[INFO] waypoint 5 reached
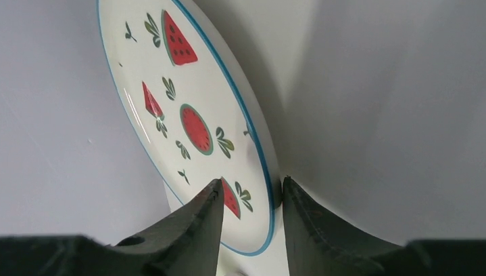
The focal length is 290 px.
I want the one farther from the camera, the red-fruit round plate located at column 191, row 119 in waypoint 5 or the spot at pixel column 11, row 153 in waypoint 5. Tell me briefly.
The spot at pixel column 11, row 153 in waypoint 5 is further away.
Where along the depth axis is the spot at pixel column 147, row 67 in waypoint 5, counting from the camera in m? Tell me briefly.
Estimated at 0.222 metres.
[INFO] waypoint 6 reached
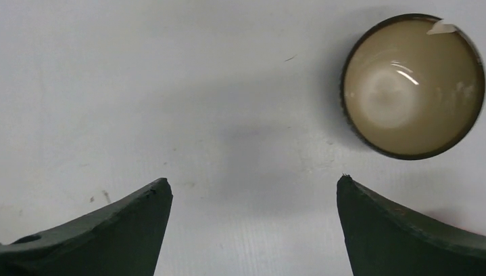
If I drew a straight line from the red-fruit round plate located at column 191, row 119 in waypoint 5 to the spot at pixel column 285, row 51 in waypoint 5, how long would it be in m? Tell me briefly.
My estimate is 0.106 metres.
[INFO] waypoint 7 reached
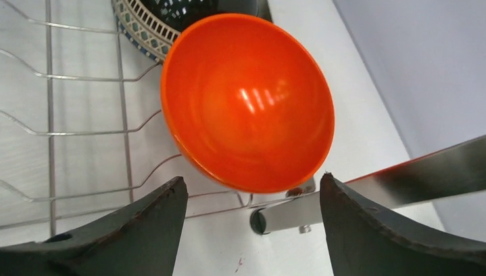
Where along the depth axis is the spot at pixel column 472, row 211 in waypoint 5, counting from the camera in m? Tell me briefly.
Roughly 0.086 metres from the viewpoint.
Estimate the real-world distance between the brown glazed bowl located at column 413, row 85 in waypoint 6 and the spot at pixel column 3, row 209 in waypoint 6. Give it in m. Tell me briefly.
Close to 0.434 metres.
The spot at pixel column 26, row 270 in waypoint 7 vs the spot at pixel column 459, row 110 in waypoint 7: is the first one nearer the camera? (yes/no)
yes
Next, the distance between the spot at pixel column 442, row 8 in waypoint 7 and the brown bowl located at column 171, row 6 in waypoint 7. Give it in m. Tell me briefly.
roughly 0.329 metres
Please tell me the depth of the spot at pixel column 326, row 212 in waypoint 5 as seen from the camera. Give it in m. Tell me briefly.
I'd estimate 0.095 metres.
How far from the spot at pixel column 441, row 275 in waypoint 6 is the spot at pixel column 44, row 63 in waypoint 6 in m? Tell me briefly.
My estimate is 0.360 metres.
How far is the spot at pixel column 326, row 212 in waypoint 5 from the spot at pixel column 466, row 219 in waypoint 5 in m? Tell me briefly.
Straight line: 0.044 metres.
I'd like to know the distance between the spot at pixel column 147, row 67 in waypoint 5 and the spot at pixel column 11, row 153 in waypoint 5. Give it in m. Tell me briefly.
Straight line: 0.178 metres.
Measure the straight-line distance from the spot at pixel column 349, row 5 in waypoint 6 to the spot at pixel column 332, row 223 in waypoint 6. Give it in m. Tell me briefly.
The distance is about 0.212 metres.
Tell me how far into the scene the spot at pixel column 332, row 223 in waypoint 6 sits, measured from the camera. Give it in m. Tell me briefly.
Around 0.283 metres.
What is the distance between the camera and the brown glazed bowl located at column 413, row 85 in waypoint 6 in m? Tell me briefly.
Estimated at 0.265 metres.
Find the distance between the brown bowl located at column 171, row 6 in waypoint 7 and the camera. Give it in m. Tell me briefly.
Around 0.195 metres.
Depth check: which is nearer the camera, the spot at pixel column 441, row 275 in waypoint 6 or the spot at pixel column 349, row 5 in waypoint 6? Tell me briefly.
The spot at pixel column 441, row 275 in waypoint 6, it seems.
